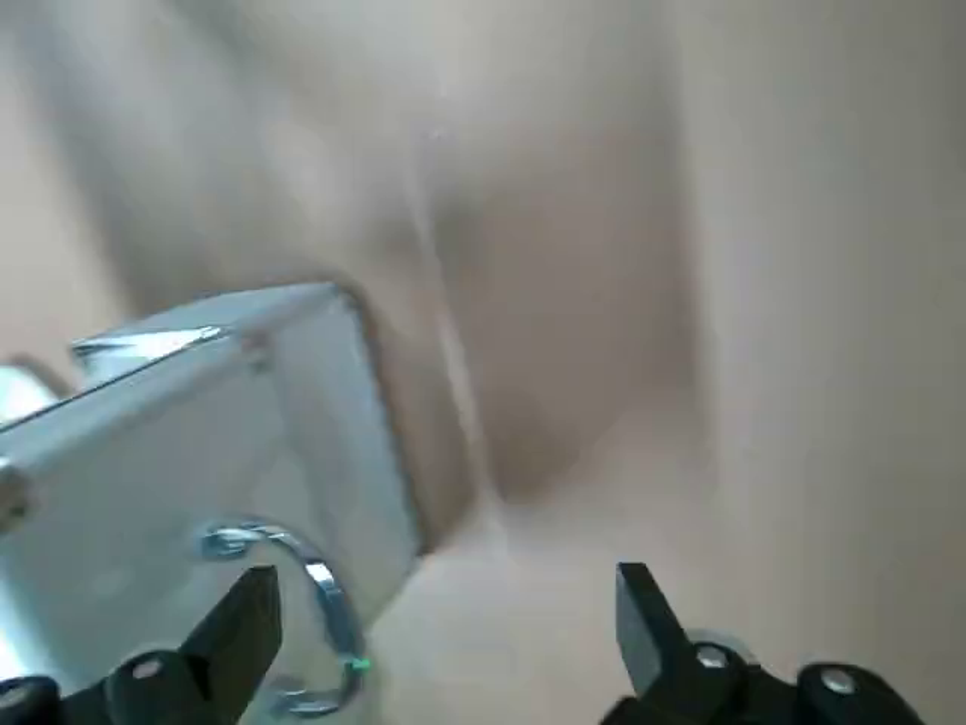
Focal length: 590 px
I need to line up with the handle near [227, 539]. How far sideways in mm? Count right as positive.
=> -126
What's the forward offset of the handle near [227, 539] from the fingertips along the tool axis in mm?
=> 141
